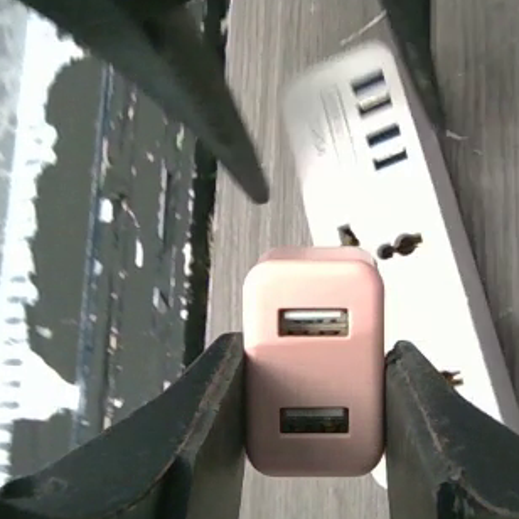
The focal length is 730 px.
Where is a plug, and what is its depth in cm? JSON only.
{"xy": [314, 349], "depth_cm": 12.9}
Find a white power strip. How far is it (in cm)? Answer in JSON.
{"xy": [379, 197], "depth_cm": 26.8}
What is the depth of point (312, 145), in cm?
28.5
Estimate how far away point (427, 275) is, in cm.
25.5
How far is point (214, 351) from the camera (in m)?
0.133
